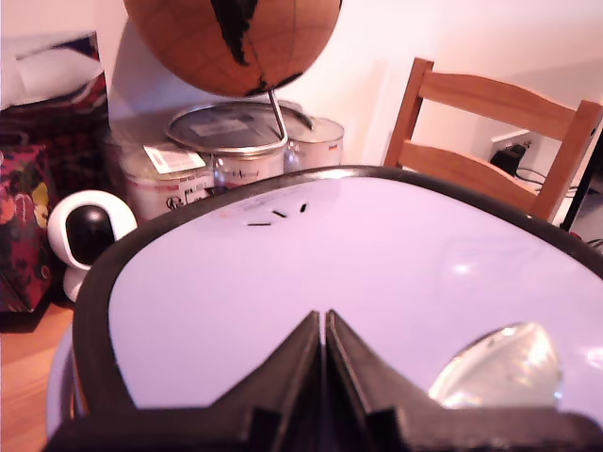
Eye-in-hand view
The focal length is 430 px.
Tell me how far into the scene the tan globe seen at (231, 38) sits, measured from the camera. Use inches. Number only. 17.3
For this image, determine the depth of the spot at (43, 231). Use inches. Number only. 17.6
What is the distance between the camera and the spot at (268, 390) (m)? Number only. 0.085
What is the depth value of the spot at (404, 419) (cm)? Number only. 5.5
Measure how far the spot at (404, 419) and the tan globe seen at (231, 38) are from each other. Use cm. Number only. 44.9
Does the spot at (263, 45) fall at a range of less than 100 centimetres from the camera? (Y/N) Y
